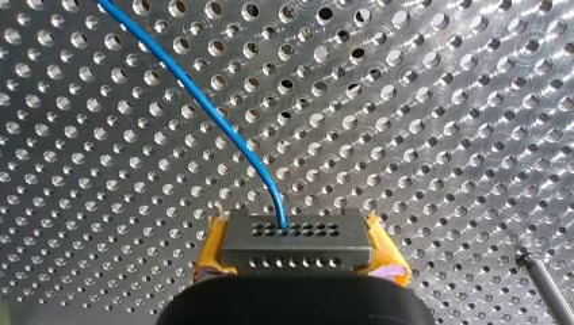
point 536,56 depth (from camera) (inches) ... 8.7
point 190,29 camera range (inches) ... 9.0
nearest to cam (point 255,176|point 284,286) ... point 284,286
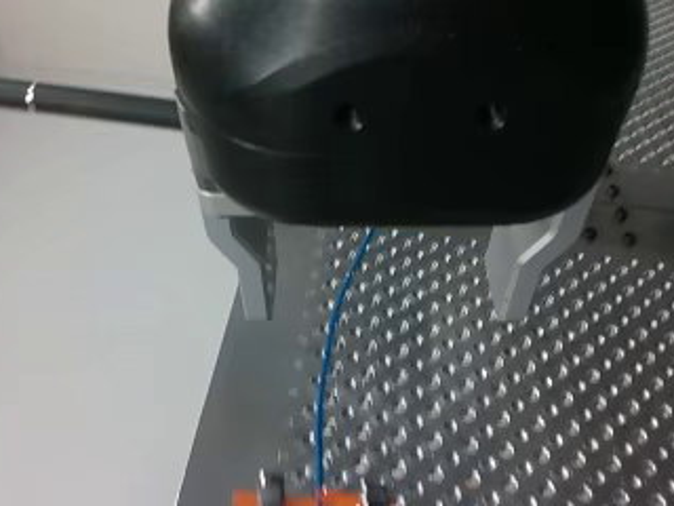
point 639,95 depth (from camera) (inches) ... 26.2
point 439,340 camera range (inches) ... 16.2
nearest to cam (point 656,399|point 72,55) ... point 656,399
